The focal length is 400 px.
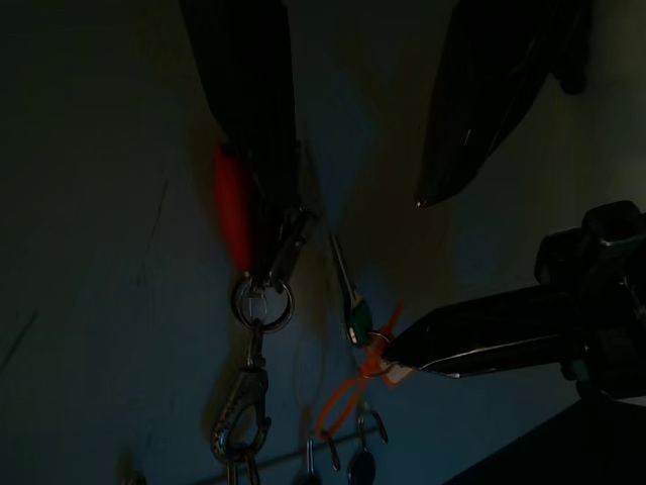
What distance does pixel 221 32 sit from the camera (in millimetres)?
61

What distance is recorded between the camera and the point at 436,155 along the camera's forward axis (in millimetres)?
91

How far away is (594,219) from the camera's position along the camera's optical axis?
0.499 feet

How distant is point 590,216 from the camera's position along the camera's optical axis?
0.154 meters

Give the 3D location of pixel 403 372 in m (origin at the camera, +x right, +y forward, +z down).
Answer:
(0.033, 0.165, 0.051)

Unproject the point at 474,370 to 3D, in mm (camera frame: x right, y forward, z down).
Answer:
(57, 149, 45)

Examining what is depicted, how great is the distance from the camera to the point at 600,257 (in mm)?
146

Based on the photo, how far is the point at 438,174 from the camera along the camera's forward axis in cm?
9.2

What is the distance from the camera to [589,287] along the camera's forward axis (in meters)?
0.140

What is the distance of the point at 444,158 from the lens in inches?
3.41

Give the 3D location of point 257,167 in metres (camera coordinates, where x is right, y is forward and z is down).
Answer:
(-0.014, 0.083, -0.017)

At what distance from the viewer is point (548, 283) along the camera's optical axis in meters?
0.150
